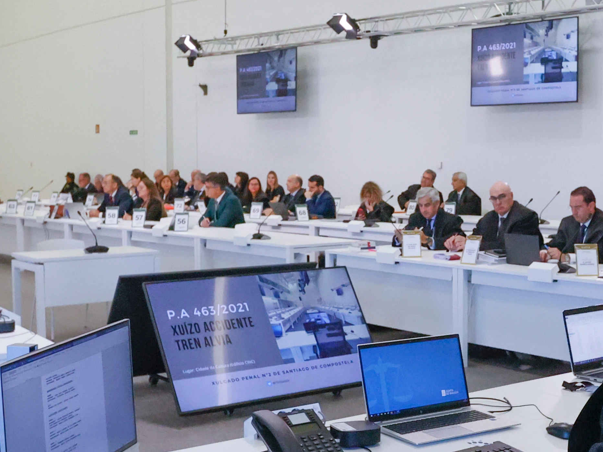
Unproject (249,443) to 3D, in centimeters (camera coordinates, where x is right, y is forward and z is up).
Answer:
(-13, 215, -56)

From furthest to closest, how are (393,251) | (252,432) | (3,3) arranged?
(3,3)
(393,251)
(252,432)

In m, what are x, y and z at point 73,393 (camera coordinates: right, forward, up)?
(-0.46, 1.70, -0.34)

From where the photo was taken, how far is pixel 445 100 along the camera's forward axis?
10.2m

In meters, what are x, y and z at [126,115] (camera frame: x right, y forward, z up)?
(-3.08, 14.56, 1.94)

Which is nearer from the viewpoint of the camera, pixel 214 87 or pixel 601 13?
pixel 601 13

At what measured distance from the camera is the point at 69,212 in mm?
9616

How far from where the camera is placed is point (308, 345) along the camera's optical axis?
11.5ft

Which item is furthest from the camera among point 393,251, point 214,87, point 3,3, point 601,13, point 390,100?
point 3,3

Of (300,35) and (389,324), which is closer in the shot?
(389,324)

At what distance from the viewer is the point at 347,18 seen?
10142 mm

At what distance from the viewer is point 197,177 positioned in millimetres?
10872

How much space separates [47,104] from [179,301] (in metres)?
13.9

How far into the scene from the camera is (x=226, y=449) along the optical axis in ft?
7.02

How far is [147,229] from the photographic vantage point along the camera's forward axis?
8.07 m

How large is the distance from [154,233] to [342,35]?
14.6ft

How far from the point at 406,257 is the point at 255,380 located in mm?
2602

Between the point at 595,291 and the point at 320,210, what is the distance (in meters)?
5.56

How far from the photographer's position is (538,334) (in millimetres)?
5141

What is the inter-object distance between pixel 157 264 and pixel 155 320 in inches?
122

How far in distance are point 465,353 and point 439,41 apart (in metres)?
5.83

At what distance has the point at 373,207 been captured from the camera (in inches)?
355

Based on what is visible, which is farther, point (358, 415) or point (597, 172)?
point (597, 172)
